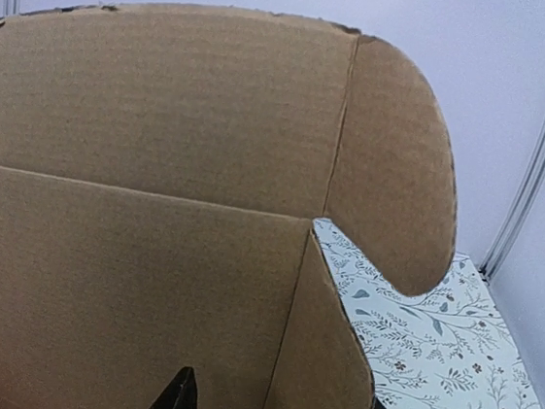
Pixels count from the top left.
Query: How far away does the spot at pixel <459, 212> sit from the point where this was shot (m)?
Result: The depth is 0.600 m.
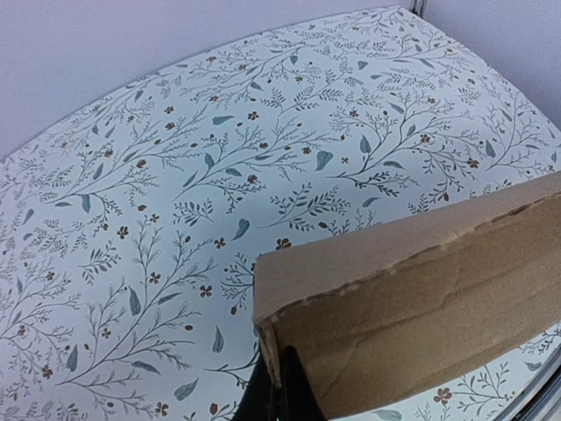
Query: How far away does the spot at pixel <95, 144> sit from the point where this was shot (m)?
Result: The depth is 0.421 m.
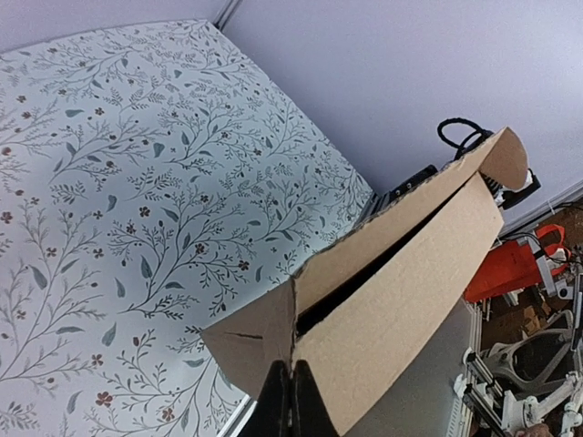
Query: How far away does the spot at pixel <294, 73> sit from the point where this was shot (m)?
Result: The depth is 0.825 m.
